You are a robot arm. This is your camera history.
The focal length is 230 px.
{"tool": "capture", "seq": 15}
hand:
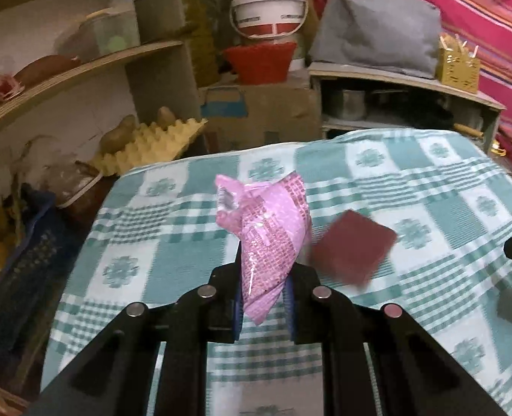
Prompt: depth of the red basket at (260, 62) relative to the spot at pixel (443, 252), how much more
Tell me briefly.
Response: I'd say 41.6cm.

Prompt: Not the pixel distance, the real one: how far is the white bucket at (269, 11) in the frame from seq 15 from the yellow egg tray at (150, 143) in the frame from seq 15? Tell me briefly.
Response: It comes to 63.0cm.

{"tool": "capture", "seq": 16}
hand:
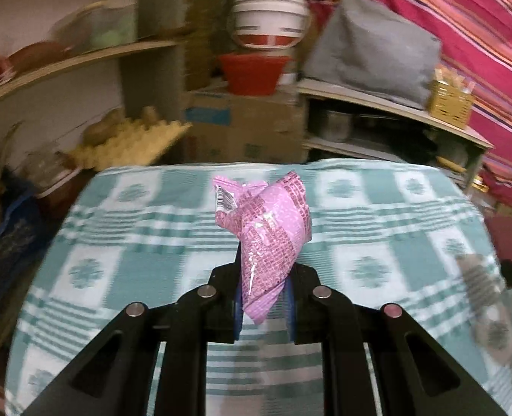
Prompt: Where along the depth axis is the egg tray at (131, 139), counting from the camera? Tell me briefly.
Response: It's roughly 57.3cm from the lens.

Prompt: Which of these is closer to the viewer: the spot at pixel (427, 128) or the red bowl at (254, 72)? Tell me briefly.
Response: The red bowl at (254, 72).

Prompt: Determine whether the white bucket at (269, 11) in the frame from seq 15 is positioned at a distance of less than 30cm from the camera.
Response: no

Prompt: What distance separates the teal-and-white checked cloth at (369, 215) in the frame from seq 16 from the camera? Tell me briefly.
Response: It's roughly 30.0cm from the lens.

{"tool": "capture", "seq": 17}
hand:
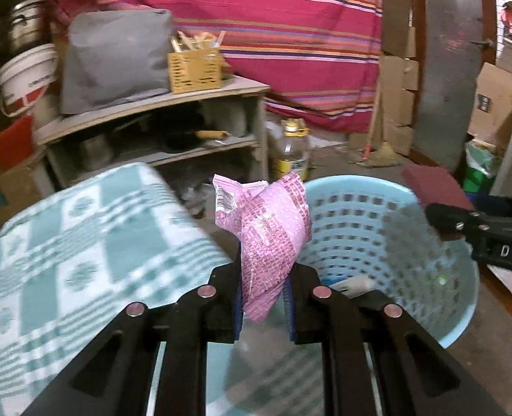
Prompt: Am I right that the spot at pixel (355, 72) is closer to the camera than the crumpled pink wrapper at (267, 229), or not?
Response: no

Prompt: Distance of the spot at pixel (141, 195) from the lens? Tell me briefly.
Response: 31.6cm, roughly.

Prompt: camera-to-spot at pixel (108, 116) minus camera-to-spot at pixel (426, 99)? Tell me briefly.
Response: Just about -56.7cm.

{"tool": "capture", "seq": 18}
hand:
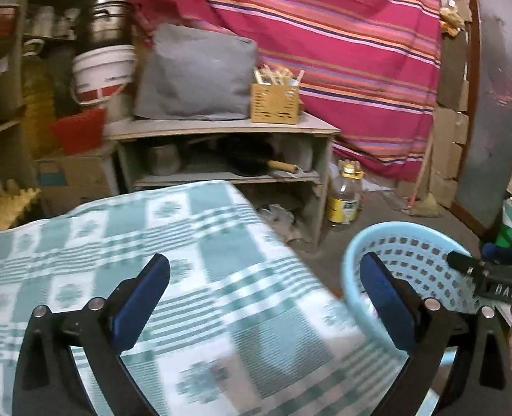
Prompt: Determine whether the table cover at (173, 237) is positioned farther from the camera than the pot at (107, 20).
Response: no

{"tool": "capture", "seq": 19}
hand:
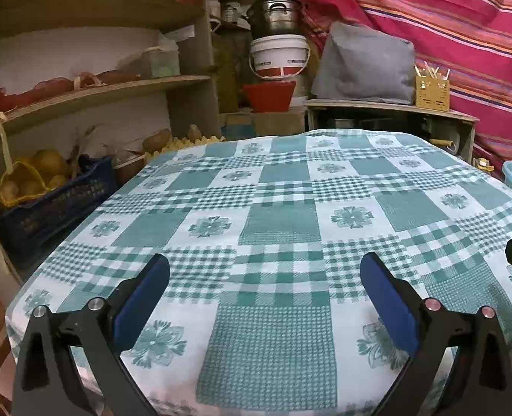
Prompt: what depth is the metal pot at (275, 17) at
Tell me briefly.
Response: The metal pot at (275, 17) sits about 82.6cm away.

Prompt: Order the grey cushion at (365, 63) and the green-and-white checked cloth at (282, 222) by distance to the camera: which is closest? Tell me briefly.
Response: The green-and-white checked cloth, I think.

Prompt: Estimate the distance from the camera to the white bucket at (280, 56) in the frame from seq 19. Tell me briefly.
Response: Looks like 92.8cm.

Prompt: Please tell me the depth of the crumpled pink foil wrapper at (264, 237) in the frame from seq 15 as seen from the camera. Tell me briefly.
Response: 9.8cm, roughly.

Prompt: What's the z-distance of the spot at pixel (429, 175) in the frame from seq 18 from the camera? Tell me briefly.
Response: Looks like 128.4cm.

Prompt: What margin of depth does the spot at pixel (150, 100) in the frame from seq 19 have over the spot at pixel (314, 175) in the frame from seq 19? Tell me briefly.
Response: Roughly 49.0cm.

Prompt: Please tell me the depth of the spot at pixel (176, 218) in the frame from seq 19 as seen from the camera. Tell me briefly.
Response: Looks like 28.6cm.

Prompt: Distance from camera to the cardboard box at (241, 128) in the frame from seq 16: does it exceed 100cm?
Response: no

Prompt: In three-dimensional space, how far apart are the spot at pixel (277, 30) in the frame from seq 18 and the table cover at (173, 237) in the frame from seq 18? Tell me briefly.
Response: roughly 97.1cm

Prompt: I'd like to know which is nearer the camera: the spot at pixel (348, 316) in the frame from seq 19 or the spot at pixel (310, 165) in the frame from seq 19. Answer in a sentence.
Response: The spot at pixel (348, 316) in the frame from seq 19 is closest.

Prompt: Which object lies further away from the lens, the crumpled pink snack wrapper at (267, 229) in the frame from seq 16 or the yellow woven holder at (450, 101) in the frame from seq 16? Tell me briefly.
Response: the yellow woven holder

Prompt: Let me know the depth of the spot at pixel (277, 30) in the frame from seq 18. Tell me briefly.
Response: Around 80.7cm.

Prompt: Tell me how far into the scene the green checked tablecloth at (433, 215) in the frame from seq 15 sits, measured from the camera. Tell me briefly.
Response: Depth: 22.1cm.

